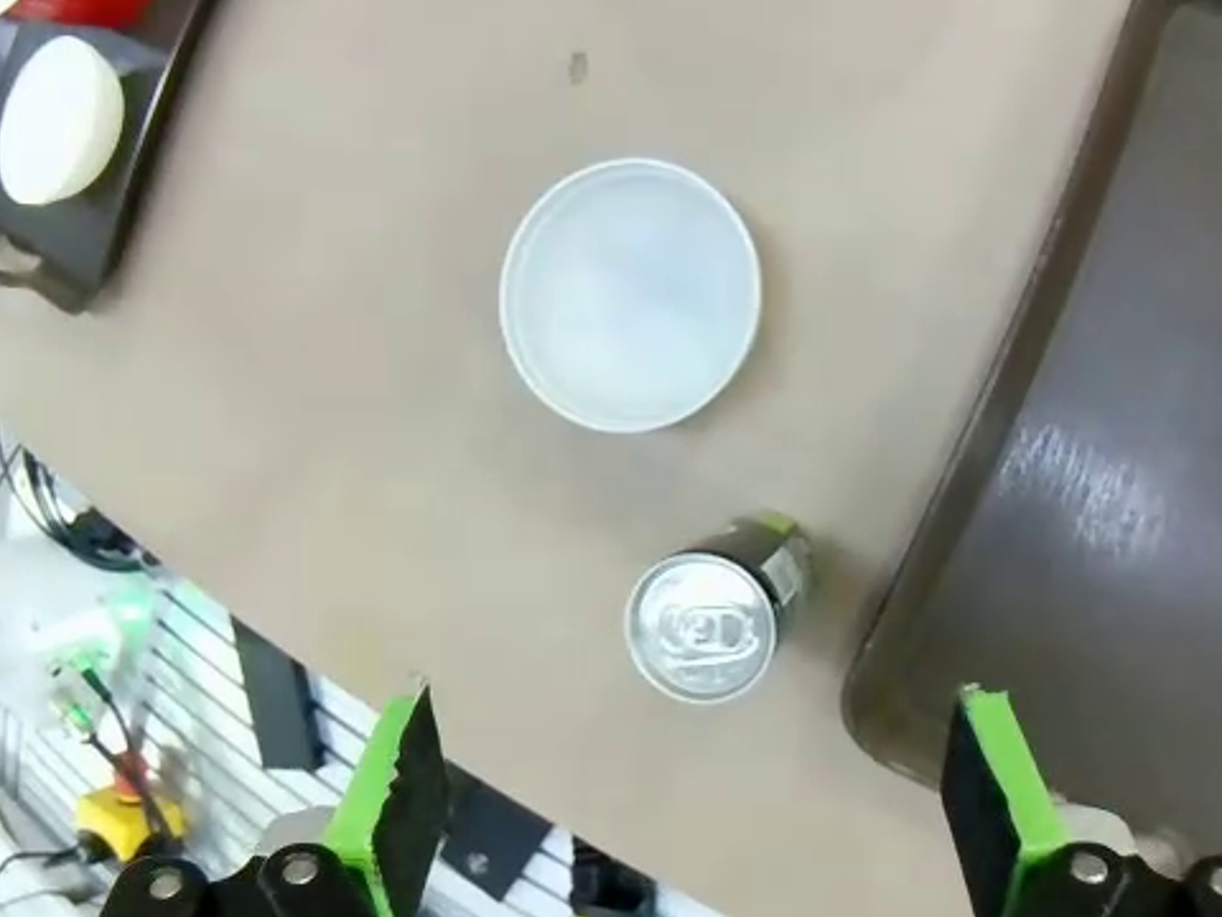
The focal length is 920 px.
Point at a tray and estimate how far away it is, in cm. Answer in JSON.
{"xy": [1197, 536], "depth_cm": 35.0}
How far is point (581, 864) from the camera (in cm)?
57.0
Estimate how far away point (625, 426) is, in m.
0.376
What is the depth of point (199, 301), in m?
0.501
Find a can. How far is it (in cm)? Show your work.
Pixel: (711, 612)
Endpoints: (690, 545), (761, 675)
Apparent size = √((761 - 690)² + (675 - 545)²) = 148 px
Physical size ≈ 4.9 cm
Depth = focal length × physical size / apparent size = 920 × 4.9 / 148 = 30.5 cm
